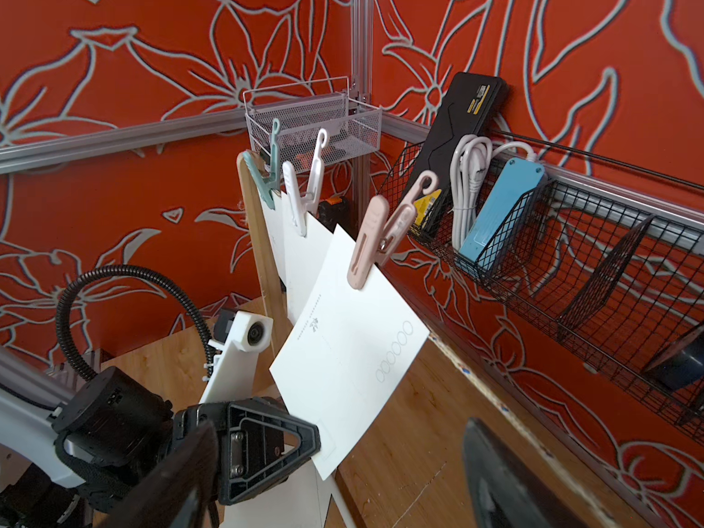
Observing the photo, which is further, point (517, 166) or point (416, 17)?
point (416, 17)

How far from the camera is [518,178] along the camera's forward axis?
0.420 m

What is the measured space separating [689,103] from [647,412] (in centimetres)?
38.5

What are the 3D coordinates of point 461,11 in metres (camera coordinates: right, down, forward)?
(0.172, -0.372, 0.489)

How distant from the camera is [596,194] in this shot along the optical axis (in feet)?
1.286

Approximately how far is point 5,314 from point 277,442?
2.295ft

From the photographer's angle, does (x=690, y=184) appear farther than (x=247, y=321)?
Yes

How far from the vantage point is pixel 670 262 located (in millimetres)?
381

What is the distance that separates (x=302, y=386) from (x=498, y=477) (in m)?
0.201

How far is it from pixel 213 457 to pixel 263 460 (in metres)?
0.193

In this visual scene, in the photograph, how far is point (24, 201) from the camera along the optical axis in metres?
0.516

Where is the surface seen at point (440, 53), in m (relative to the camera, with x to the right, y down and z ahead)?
(0.154, -0.345, 0.544)

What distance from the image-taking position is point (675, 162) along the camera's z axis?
1.141 ft

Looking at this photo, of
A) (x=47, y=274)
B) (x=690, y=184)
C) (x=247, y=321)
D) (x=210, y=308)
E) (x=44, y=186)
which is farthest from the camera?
(x=210, y=308)

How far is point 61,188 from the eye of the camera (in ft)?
1.756

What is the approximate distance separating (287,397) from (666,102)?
1.570 feet

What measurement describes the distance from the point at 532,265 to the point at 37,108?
33.32 inches

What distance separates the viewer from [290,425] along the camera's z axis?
25.1cm

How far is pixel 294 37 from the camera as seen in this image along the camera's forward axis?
0.625m

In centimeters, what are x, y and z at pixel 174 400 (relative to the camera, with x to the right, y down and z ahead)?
(-35.8, 25.5, 60.7)

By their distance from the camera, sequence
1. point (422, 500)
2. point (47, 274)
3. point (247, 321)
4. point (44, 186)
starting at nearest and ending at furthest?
point (247, 321)
point (422, 500)
point (44, 186)
point (47, 274)

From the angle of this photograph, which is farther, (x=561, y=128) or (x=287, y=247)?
(x=561, y=128)

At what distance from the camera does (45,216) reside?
0.542m
